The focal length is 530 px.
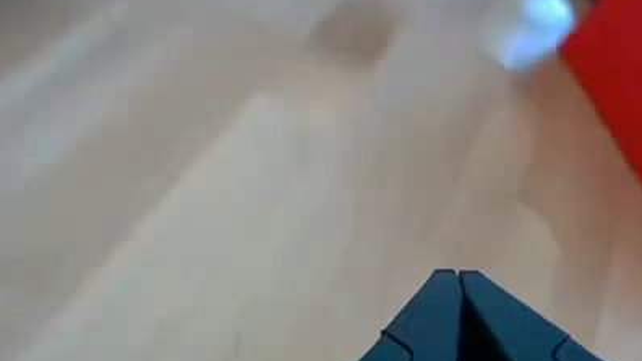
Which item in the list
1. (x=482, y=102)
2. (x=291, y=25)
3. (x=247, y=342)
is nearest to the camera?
(x=247, y=342)

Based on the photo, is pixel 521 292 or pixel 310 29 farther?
pixel 310 29

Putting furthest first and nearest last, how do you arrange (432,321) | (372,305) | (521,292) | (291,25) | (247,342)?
(291,25) > (521,292) > (372,305) > (247,342) > (432,321)

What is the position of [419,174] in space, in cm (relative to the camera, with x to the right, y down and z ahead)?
(6.5, -0.4, 34.4)

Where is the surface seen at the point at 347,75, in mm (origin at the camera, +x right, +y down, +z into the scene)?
(19, -71, 358)

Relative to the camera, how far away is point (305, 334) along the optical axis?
0.273 meters

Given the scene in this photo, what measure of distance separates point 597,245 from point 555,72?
163mm

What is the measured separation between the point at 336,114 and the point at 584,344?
22.8 cm

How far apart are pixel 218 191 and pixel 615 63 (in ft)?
1.124

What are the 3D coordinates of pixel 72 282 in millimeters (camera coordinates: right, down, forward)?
(-109, 46, 247)

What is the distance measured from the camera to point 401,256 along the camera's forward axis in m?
0.312

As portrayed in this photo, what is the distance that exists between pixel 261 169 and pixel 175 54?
0.083 m

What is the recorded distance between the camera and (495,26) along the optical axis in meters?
0.442

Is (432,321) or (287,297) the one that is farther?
(287,297)

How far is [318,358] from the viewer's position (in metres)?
0.269

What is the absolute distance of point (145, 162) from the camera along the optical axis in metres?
0.283

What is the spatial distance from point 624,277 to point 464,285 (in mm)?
353

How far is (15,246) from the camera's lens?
0.247 metres

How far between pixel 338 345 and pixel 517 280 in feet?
0.450

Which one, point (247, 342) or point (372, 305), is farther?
point (372, 305)

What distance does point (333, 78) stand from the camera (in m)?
0.352

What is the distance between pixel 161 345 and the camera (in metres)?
0.248

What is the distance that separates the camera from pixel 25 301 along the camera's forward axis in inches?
9.39
